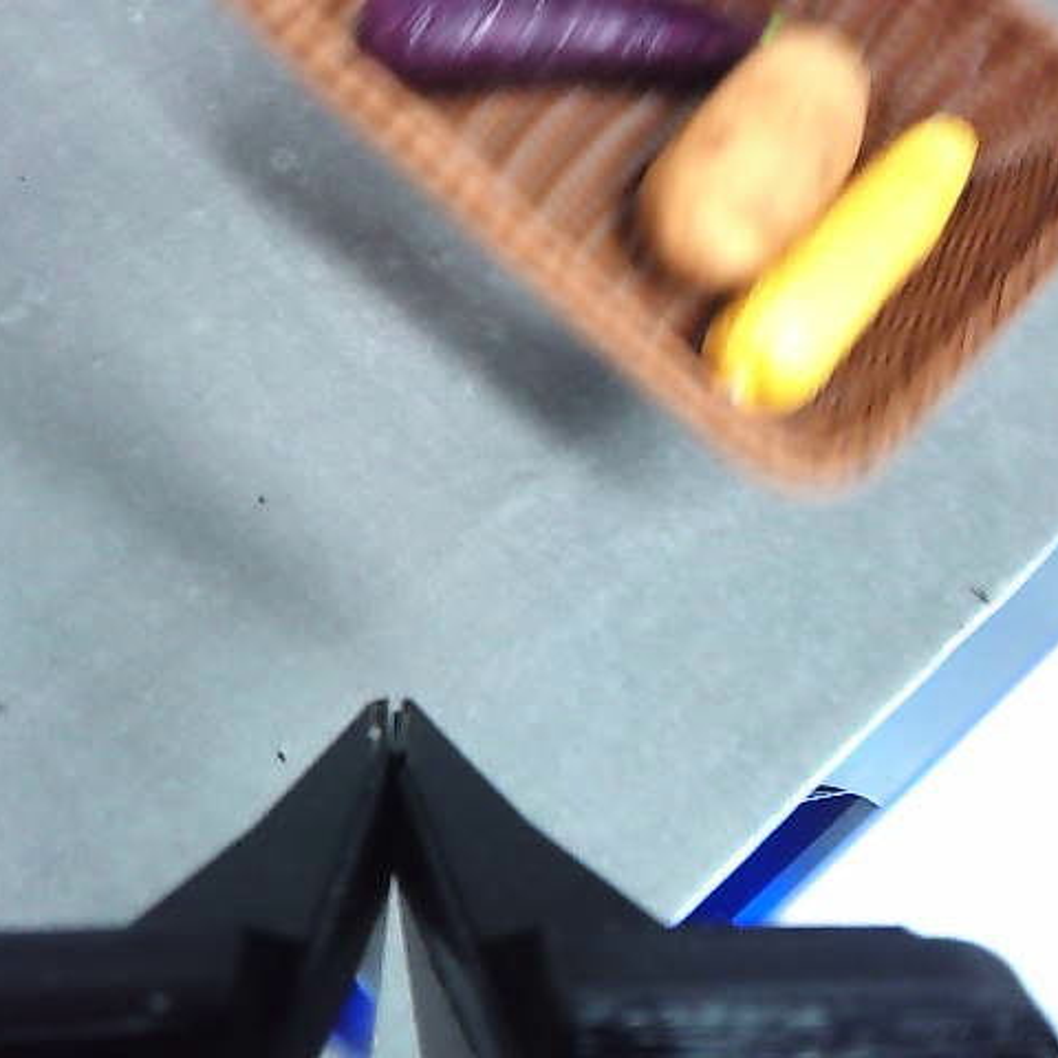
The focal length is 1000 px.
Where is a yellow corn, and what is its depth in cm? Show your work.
Position in the image: (845, 263)
Opposite edges: (813, 228), (888, 300)
Size in the image = sqrt((888 - 813)**2 + (300 - 228)**2) = 104 px
True size ~ 3.7 cm
Depth = focal length * true size / size in the image = 1000 * 3.7 / 104 = 35.6 cm
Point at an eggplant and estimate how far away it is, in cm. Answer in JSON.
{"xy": [552, 38], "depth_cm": 40.1}
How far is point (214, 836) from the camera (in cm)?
41.9
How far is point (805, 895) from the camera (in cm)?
41.4
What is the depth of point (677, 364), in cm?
34.2
